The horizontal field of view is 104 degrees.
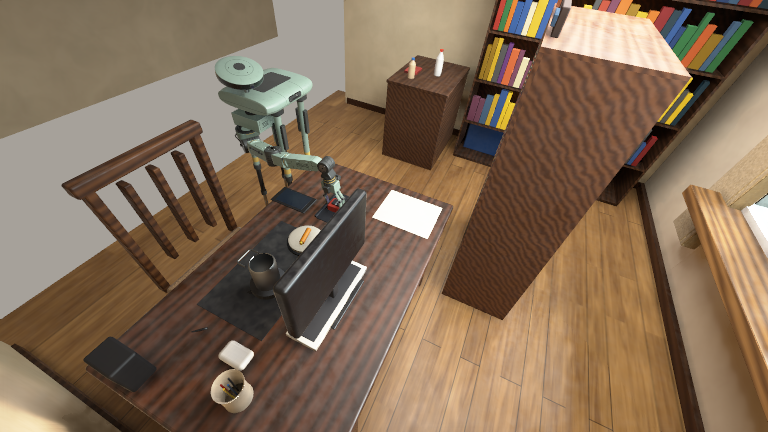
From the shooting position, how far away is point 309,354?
3.832 feet

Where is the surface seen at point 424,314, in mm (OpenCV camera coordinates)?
(288, 700, 2161)

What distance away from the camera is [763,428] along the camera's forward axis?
1.448 m

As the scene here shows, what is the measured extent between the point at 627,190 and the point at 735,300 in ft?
6.089

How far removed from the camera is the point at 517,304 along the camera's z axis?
2271 millimetres

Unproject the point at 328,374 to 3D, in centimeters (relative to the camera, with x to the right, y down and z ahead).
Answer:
(-20.5, 58.6, 112.4)

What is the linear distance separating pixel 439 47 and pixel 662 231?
282.0 cm

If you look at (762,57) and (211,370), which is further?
(762,57)

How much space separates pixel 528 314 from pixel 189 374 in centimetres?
209.0

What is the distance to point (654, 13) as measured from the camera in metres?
2.177

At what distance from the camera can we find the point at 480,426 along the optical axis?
171.4cm

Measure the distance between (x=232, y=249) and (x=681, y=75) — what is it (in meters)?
1.863

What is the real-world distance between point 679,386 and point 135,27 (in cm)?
647.6

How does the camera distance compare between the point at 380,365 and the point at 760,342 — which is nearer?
the point at 380,365

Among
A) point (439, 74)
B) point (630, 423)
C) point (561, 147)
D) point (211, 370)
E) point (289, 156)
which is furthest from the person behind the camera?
point (439, 74)

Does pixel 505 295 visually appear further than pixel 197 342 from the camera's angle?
Yes

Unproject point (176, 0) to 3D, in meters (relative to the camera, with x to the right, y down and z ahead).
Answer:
(-2.889, -3.001, 4.236)

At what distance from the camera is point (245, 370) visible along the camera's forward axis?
1.113m

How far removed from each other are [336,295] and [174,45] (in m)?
5.059

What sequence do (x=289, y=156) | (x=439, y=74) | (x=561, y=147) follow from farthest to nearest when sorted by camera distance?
(x=439, y=74)
(x=289, y=156)
(x=561, y=147)

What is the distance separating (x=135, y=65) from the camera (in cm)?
406.5

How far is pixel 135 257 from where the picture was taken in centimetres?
141.1

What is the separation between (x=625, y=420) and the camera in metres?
1.787
